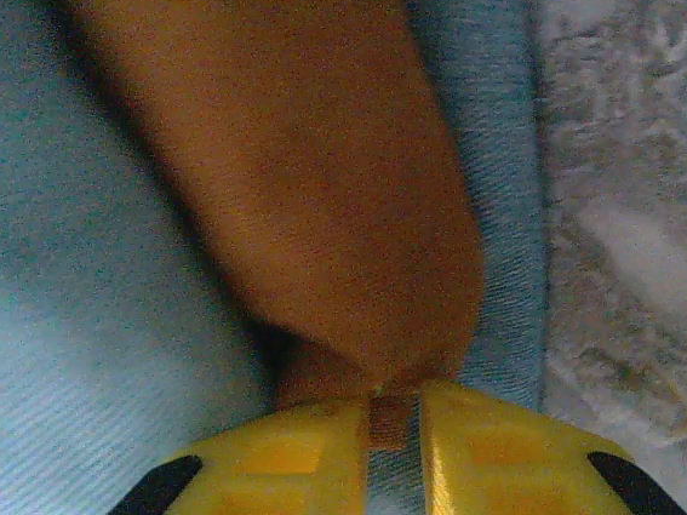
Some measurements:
In which direction and by how much should the end effector translate sideways to align with the brown cloth @ (x=261, y=51) in cm? Answer: left 1.9
How do I reposition the tool tip sideways and up or down so it's aimed at the light blue cloth @ (x=129, y=362) in cm? Answer: left 3.6; up 2.8
